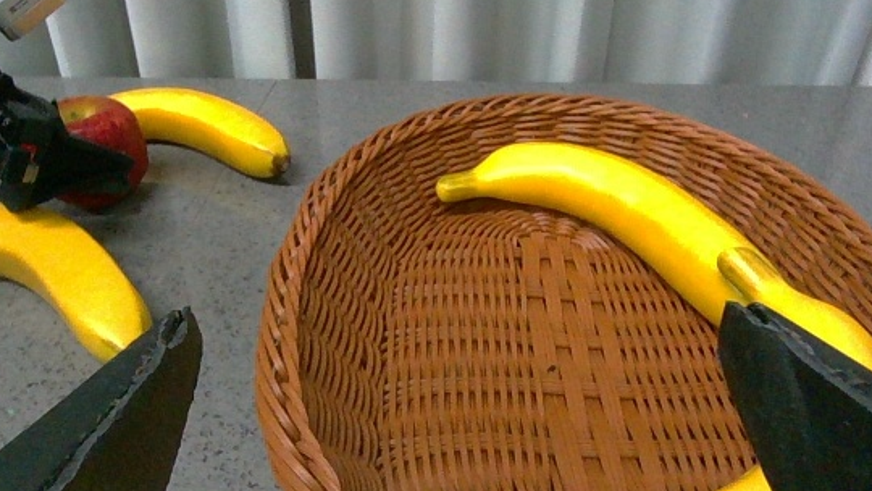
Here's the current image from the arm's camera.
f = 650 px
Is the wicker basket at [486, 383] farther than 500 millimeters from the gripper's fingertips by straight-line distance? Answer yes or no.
no
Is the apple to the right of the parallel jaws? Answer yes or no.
no
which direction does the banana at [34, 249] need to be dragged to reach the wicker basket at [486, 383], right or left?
right
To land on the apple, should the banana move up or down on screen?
up
